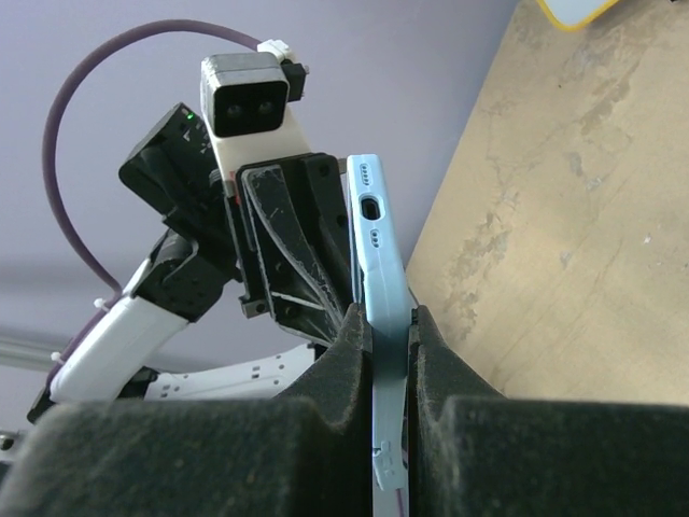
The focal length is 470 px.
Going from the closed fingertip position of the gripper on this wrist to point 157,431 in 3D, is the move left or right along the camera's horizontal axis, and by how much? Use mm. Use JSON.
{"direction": "left", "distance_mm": 29}

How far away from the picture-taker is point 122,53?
627mm

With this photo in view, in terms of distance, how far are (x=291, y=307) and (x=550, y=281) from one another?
9.79 inches

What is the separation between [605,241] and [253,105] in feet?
0.934

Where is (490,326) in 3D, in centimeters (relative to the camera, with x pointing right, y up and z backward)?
(15.6, -7.3, -48.5)

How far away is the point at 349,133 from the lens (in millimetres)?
699

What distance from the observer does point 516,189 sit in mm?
506

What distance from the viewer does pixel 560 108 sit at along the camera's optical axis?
0.463 m

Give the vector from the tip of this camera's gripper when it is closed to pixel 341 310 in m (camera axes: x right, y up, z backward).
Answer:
(-0.016, -0.010, -0.102)

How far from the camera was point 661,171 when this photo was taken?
321 millimetres

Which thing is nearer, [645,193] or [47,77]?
[645,193]

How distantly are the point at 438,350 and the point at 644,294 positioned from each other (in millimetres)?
283

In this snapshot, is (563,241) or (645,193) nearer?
(645,193)

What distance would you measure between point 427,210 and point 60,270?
0.564m

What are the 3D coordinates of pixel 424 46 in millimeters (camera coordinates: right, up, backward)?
(115, 301, -659)

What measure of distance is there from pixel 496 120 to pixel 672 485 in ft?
2.034

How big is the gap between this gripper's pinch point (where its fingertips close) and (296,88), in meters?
0.177

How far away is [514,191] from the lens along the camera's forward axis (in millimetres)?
507

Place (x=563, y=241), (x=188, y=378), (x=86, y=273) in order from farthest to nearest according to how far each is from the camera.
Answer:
(x=86, y=273) > (x=188, y=378) > (x=563, y=241)

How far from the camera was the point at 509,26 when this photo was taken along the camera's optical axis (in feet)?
2.045

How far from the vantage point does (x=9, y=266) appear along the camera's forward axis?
729 mm

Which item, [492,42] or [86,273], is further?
[86,273]

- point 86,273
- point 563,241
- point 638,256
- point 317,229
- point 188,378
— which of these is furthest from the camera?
point 86,273

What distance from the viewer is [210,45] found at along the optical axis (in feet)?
2.067

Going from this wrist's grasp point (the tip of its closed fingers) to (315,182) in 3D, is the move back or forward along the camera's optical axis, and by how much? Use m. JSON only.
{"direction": "forward", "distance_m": 0.132}

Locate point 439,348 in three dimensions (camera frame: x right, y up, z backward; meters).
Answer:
(0.021, -0.020, -0.103)

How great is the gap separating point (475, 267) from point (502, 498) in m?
0.538
